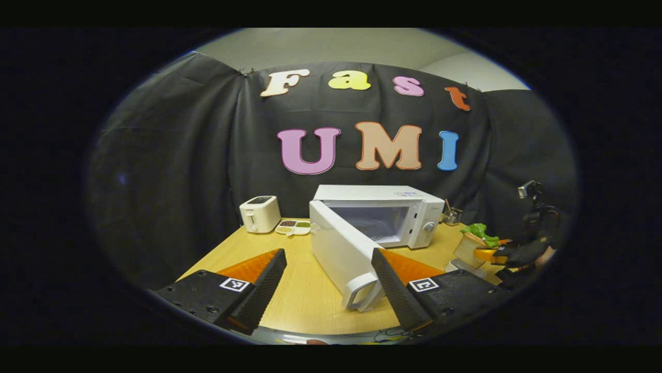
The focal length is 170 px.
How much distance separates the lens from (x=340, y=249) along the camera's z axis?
295mm

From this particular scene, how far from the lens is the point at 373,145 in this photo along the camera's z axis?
745mm

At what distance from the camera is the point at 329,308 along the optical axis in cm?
28.0

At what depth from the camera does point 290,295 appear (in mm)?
322

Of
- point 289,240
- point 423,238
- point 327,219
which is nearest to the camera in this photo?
point 327,219

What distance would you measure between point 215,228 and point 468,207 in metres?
1.506

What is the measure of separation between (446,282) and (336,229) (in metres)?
0.244

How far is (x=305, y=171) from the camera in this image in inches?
30.99

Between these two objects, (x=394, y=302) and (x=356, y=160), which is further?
(x=356, y=160)

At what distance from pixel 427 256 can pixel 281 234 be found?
23.26 inches

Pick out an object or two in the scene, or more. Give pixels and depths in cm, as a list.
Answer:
- door [339, 248]: 30.3 cm
- toaster [259, 213]: 61.2 cm
- divided dish [293, 226]: 73.3 cm

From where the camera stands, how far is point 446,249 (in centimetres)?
48.7

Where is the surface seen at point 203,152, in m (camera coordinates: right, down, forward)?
(-0.611, -0.200, 0.593)

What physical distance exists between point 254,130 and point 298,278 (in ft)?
2.499

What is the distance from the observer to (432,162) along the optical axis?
761mm

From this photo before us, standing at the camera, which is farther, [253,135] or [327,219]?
[253,135]

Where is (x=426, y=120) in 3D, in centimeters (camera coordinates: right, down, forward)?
(50.5, -41.5, 70.4)

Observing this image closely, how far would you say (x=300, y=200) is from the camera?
0.831m
